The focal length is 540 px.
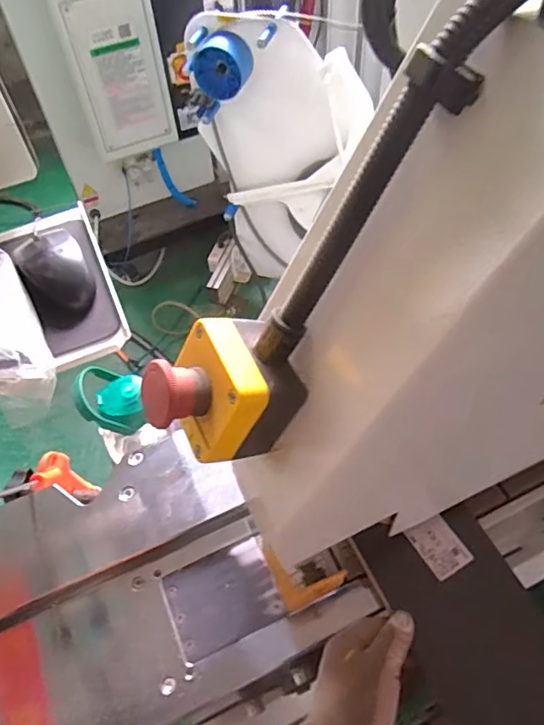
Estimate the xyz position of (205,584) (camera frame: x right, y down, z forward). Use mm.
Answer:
(-64, 214, 514)

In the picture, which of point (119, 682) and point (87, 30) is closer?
point (119, 682)

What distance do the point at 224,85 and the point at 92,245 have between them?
3.237 ft

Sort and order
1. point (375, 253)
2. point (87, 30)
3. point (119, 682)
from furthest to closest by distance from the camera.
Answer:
point (87, 30)
point (119, 682)
point (375, 253)

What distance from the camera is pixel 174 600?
1.666ft

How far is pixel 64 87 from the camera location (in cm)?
162.2

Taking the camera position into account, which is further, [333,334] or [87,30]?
[87,30]

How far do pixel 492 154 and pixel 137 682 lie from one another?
1.601 feet

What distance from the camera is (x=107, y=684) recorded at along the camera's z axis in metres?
0.469

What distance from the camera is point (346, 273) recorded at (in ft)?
0.943

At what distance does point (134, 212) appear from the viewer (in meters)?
1.961

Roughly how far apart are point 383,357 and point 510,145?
0.364 ft

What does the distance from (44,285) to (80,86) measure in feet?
4.353

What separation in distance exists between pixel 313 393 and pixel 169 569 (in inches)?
11.89

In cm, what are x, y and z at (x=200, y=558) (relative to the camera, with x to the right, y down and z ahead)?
(-7.0, 19.2, 52.6)

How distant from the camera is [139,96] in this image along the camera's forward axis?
5.306 feet

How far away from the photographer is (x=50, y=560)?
0.651m

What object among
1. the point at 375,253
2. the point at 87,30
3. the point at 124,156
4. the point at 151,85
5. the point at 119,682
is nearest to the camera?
the point at 375,253

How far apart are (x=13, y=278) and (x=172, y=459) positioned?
0.778ft

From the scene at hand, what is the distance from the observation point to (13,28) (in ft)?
5.080

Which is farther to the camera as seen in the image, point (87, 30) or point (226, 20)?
point (87, 30)

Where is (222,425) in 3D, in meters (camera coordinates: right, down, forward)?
(-0.028, 0.036, 0.303)

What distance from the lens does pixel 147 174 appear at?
1.922 m
